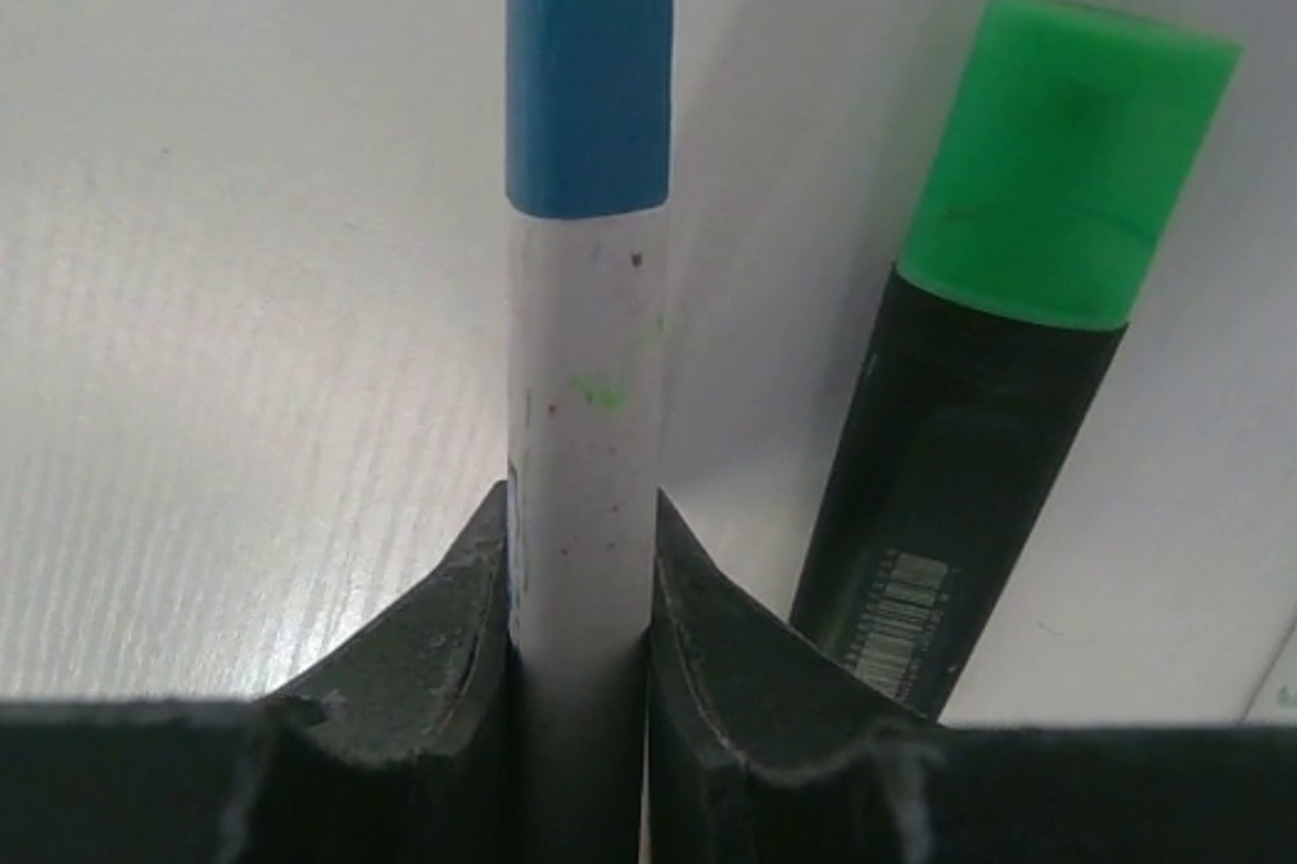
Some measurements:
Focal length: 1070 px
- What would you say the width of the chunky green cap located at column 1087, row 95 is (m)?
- Probably around 0.025 m.
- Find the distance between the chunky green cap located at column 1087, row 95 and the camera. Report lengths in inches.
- I'd estimate 4.4 in.
